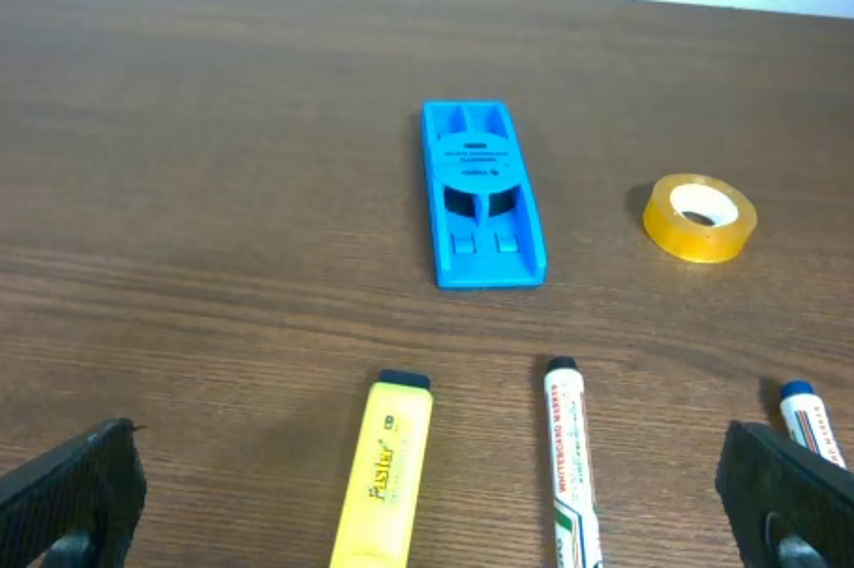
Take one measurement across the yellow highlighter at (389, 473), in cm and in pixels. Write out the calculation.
Physical size ≈ 2.6 cm
Edge pixels: (351, 467), (420, 478)
Size in the image = √((420 - 351)² + (478 - 467)²) = 70 px
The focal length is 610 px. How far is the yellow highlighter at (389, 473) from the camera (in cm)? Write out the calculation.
Distance from the camera = focal length · physical size / size in the image = 610 · 2.6 / 70 = 22.7 cm
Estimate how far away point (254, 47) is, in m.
0.47
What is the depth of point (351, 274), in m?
0.31
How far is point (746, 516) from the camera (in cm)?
8.9
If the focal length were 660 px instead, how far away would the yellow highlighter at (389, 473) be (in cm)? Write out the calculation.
Distance from the camera = focal length · physical size / size in the image = 660 · 2.6 / 70 = 24.5 cm
